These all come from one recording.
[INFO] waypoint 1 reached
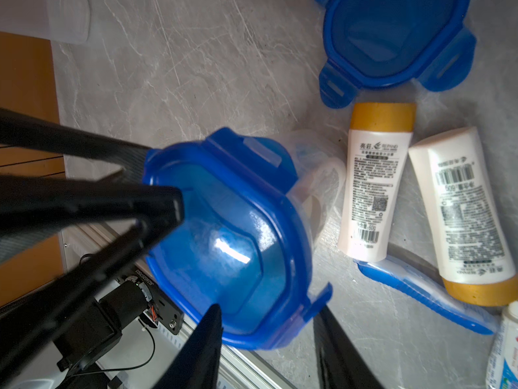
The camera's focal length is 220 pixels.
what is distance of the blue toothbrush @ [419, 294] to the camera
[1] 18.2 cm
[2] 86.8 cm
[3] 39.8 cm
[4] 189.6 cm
[1] 18.2 cm
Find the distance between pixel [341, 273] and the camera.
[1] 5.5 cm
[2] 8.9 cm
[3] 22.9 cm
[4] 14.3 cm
[3] 22.9 cm
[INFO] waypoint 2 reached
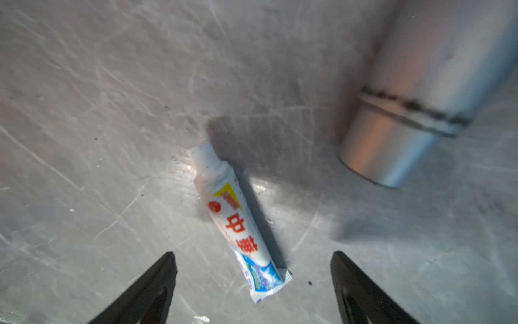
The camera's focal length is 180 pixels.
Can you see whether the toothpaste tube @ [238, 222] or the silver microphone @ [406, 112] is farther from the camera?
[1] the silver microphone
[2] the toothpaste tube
[2] the toothpaste tube
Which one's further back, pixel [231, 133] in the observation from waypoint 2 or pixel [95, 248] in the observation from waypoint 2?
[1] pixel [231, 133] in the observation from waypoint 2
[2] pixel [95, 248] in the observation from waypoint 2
[2] pixel [95, 248] in the observation from waypoint 2
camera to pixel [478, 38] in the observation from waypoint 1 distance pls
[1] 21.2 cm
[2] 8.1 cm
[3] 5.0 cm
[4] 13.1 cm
[4] 13.1 cm
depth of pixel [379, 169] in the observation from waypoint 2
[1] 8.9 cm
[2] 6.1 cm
[2] 6.1 cm
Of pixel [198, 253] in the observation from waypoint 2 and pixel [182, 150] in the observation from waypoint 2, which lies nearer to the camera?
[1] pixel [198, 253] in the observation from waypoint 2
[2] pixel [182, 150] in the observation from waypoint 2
[2] pixel [182, 150] in the observation from waypoint 2
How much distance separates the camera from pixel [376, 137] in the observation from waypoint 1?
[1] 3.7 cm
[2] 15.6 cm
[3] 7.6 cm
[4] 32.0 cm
[2] 15.6 cm
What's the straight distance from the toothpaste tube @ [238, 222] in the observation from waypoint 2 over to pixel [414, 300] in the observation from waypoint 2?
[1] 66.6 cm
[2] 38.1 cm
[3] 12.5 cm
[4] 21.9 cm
[3] 12.5 cm
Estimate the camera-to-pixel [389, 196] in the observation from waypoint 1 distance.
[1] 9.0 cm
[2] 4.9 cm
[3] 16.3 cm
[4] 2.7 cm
[3] 16.3 cm
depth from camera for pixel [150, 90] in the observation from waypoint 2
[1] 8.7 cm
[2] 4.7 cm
[1] 8.7 cm
